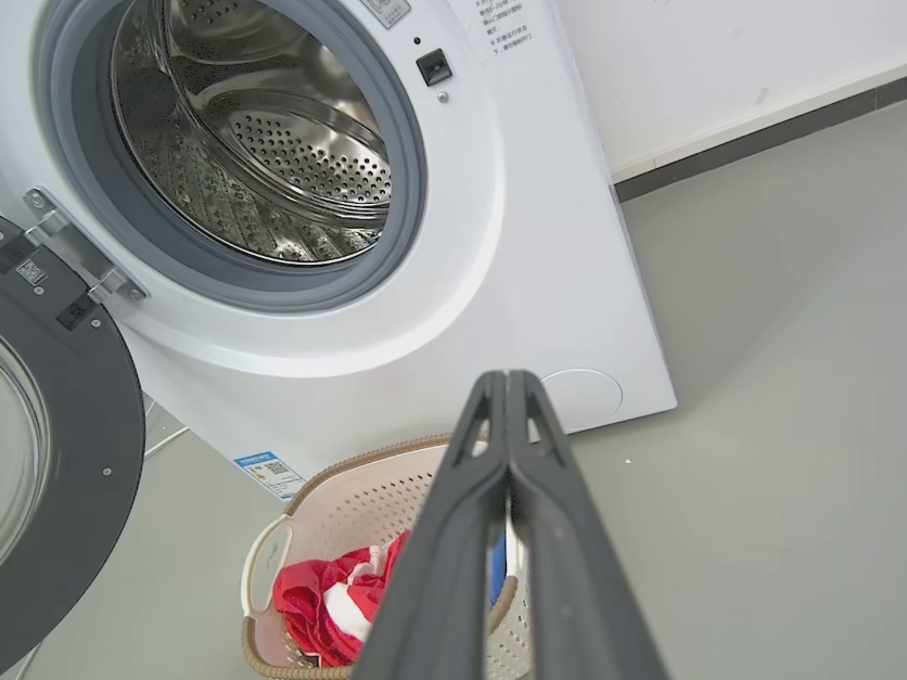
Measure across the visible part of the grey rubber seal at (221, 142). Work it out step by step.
True size ≈ 34.0 cm
Edge pixels: (50, 142), (422, 142)
Size in pixels = 422 − 50 = 372 px
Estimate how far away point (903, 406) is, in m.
0.57
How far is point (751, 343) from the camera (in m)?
0.72
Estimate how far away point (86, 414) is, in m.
0.52
